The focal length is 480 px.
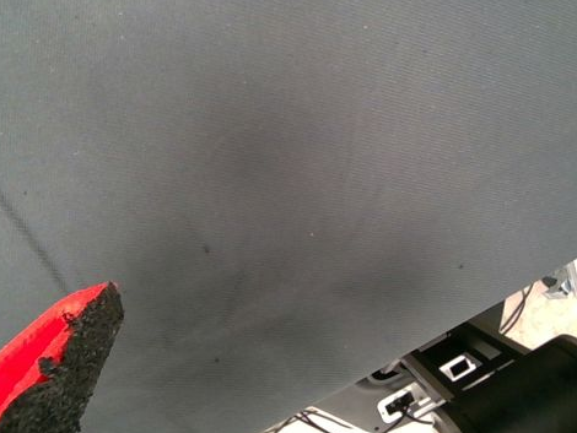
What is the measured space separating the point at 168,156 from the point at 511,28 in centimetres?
13.6

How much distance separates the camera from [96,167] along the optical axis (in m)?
0.16

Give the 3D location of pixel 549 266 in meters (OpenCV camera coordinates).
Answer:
(0.120, 0.023, 0.214)

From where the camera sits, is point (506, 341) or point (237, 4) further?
point (506, 341)

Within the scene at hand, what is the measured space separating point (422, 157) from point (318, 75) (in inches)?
2.08

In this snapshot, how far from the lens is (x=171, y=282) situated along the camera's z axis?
0.577 ft

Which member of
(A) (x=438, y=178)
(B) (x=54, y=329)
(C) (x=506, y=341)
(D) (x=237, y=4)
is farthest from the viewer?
(C) (x=506, y=341)

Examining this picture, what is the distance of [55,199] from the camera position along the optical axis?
159mm

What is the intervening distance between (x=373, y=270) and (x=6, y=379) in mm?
143

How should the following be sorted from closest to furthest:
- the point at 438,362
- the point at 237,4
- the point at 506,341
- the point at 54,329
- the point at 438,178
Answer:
1. the point at 54,329
2. the point at 237,4
3. the point at 438,178
4. the point at 506,341
5. the point at 438,362

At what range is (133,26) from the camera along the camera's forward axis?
0.485 feet

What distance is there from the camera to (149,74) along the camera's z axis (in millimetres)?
153

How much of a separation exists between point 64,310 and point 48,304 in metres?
0.10

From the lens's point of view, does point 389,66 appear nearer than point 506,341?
Yes

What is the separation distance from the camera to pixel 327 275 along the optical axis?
0.620 ft

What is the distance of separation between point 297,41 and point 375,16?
2.9 cm

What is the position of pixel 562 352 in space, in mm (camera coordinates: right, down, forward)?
(272, 136, 464)

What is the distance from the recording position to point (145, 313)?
177mm

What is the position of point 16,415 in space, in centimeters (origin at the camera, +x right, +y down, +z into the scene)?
(-3.7, 2.7, 6.7)

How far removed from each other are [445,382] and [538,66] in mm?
465

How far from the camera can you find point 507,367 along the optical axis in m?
0.49

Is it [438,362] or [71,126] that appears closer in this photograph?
[71,126]

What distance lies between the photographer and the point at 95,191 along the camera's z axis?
161mm
